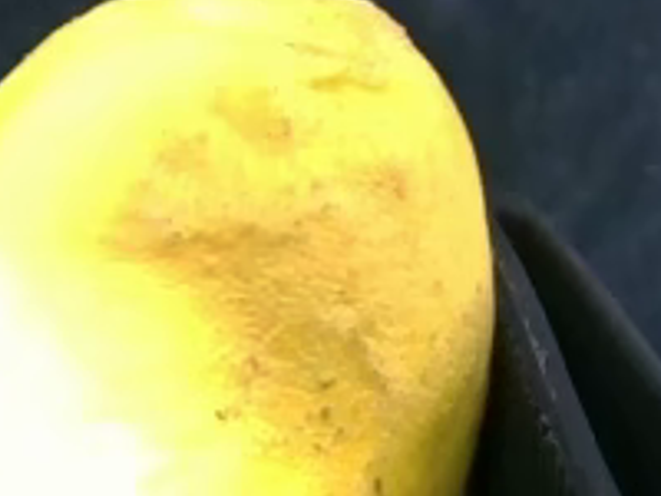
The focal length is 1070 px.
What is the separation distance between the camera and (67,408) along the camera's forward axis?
7.7 centimetres

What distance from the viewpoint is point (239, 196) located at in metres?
0.081

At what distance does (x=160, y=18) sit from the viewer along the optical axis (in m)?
0.088

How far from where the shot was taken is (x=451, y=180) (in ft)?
0.310

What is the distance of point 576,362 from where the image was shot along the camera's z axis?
0.097 meters

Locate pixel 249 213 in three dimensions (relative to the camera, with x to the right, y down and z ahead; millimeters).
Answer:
(-6, -3, 81)

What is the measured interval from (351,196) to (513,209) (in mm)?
30

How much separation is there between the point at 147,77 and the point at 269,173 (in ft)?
0.040

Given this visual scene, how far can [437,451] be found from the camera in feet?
0.291

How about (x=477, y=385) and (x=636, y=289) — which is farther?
(x=636, y=289)

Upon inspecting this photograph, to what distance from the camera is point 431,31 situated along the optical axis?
169 mm

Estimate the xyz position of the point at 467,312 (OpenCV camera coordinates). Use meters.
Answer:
(0.010, 0.005, 0.092)

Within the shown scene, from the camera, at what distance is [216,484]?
3.06 inches

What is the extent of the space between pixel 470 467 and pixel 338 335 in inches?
0.90

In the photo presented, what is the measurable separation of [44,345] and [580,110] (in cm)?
12.7

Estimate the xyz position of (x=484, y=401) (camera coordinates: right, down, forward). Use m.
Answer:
(0.012, 0.013, 0.098)

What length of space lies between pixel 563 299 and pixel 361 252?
2.5 cm

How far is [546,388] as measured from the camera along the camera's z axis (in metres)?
0.090
